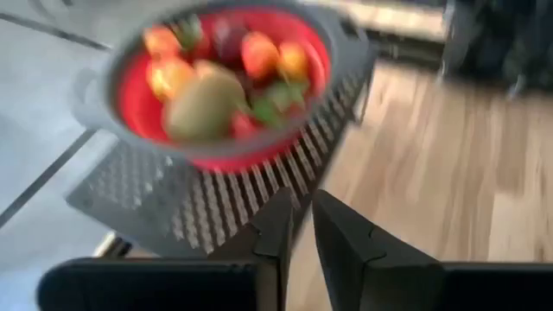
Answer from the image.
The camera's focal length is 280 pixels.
Input: Calculate the distance from the red bowl at <224, 86> to the spot at pixel <198, 223>. (in inches) Round it. Tell me briefly.
Output: roughly 5 inches
Input: Can you tell how far the red bowl at <224, 86> is from the camera, in inches? Round it. Tell me briefly.
Output: It's about 8 inches away.
Input: I want the one farther from the camera, the spot at pixel <348, 70> or the spot at pixel <240, 64>. Tell me briefly.
Output: The spot at pixel <240, 64> is more distant.
Input: From this vantage point, how far off is the spot at pixel <127, 97>, in inches? Round it. Tell me briefly.
Output: About 10 inches.
Input: How far apart are the spot at pixel <348, 70> and the spot at pixel <85, 118> in real space, point to point, in inches? Round it. Tell me briefly.
Output: I get 8 inches.
Input: What's the depth to the spot at pixel <500, 231>, in inches? Round it. Tell me briefly.
Output: 13 inches.
